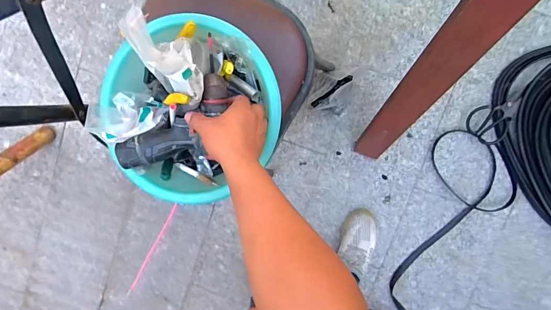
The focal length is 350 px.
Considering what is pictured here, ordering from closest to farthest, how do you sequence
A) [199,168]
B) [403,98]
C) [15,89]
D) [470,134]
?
[199,168] → [403,98] → [470,134] → [15,89]

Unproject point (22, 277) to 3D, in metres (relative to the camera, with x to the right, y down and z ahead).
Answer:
(-0.937, 0.453, 1.314)

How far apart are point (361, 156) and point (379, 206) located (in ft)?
0.567

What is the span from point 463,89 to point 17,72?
58.15 inches

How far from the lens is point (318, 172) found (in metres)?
1.156

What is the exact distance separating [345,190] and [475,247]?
0.452m

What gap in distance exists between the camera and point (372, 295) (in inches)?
46.43

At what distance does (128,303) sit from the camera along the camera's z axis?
4.171ft

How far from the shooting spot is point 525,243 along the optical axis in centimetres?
113.0

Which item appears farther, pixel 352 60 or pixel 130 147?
pixel 352 60

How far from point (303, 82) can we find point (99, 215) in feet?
3.079

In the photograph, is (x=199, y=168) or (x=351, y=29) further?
(x=351, y=29)

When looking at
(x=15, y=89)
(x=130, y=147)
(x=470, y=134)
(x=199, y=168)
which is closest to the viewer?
(x=130, y=147)

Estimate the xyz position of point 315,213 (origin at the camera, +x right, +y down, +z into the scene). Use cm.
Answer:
(13.4, 19.1, 116.9)

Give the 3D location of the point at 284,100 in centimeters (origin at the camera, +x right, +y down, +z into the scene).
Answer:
(1.8, -11.0, 71.4)

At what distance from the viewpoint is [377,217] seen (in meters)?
1.159

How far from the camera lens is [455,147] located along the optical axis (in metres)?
1.113

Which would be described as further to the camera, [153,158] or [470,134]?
[470,134]

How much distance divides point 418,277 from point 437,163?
0.378 metres

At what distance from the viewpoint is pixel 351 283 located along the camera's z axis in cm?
35.2

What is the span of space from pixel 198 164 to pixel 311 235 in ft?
1.098

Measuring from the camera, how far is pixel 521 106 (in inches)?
42.12

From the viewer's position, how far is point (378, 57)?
3.635 feet
